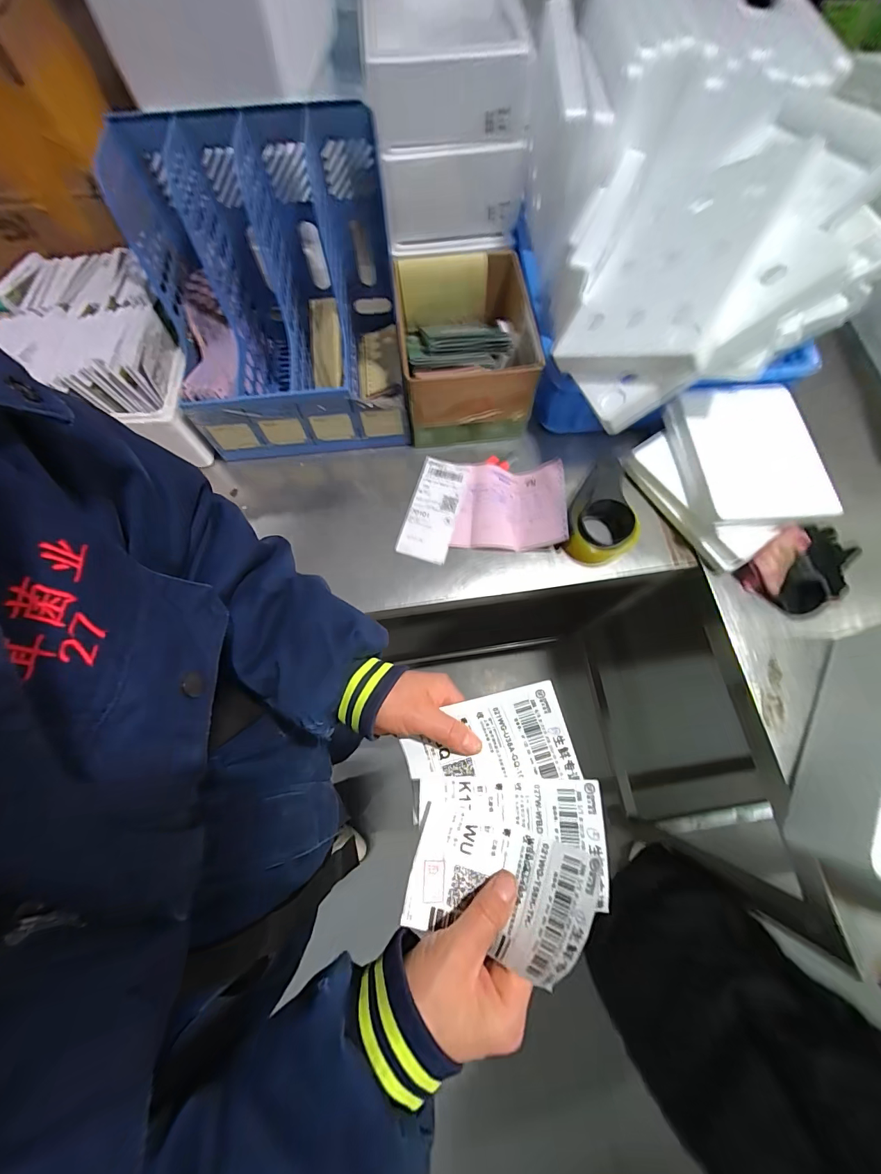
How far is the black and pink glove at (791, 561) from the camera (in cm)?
57.3
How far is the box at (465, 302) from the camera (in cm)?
64.8
